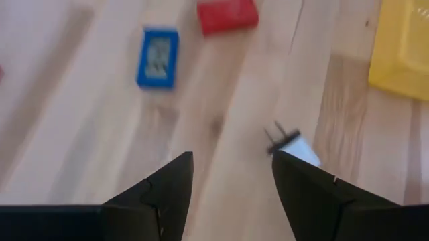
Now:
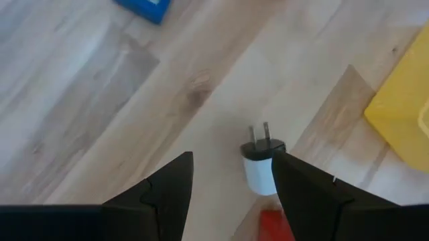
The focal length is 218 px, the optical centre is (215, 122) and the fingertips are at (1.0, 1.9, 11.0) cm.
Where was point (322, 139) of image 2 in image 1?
[340, 119]
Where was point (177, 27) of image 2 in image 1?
[184, 85]
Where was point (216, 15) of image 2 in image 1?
[208, 66]
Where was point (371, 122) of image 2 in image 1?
[380, 85]
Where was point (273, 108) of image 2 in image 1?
[279, 109]
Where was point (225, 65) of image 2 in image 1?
[228, 96]
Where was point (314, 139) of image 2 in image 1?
[332, 122]
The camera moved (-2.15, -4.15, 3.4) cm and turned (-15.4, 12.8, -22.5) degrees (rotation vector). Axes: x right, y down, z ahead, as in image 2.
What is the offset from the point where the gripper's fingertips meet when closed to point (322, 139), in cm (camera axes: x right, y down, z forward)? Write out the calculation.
Same point in image 1: (340, 119)
Lens distortion: small
Corrected for the turn = (340, 119) rotated by (15.4, -12.8, 22.5) degrees = (287, 99)
Parallax in y = 99 − 139 = -40 px
Pixels from centre = 99 − 122 = -23 px
Depth = (focal length × move down − pixels from centre × move ahead) ÷ parallax = (218 × (-4.15) − (-23) × 3.4) ÷ (-40) = (-904.7 − (-78.2)) ÷ (-40) = -826.5 ÷ (-40) = 20.7 cm
Right of the camera = (x − centre x) × depth ÷ focal length = (322 − 215) × 20.7 ÷ 218 = 10.2 cm
Down from the camera = (y − centre y) × depth ÷ focal length = (139 − 122) × 20.7 ÷ 218 = 1.6 cm
From the fingertips = (right, down, depth) − fingertips = (10.2, 1.6, 20.7) − (1.0, 1.9, 11.0) = (9.2, -0.3, 9.7) cm
Would the fingertips close on that exact spot? no
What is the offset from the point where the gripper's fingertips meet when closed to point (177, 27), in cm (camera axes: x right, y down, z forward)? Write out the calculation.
Same point in image 1: (184, 85)
Lens distortion: small
Corrected for the turn = (184, 85) rotated by (15.4, -12.8, 22.5) degrees = (159, -4)
Parallax in y = -4 − 27 = -31 px
Pixels from centre = -4 − 122 = -126 px
Depth = (focal length × move down − pixels from centre × move ahead) ÷ parallax = (218 × (-4.15) − (-126) × 3.4) ÷ (-31) = (-904.7 − (-428.4)) ÷ (-31) = -476.3 ÷ (-31) = 15.4 cm
Right of the camera = (x − centre x) × depth ÷ focal length = (177 − 215) × 15.4 ÷ 218 = -2.7 cm
Down from the camera = (y − centre y) × depth ÷ focal length = (27 − 122) × 15.4 ÷ 218 = -6.7 cm
From the fingertips = (right, down, depth) − fingertips = (-2.7, -6.7, 15.4) − (1.0, 1.9, 11.0) = (-3.7, -8.6, 4.4) cm
Would the fingertips close on that exact spot? no
